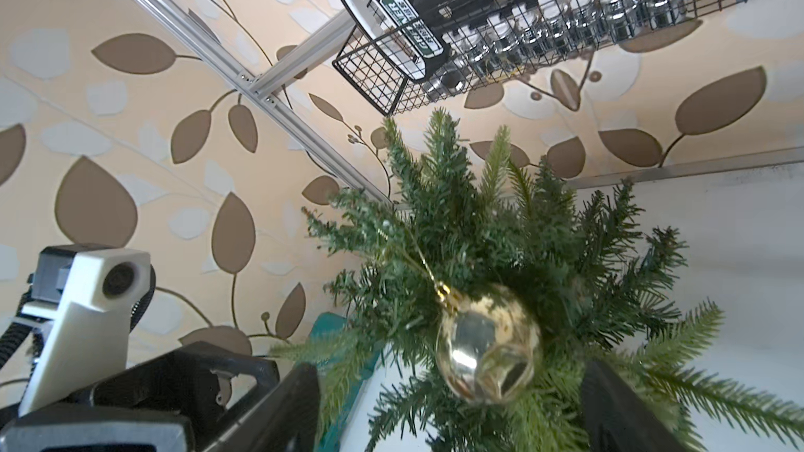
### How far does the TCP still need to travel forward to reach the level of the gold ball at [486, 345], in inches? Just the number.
2.2

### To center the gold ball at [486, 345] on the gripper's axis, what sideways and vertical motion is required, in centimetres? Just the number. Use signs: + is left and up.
-2.0, -5.3

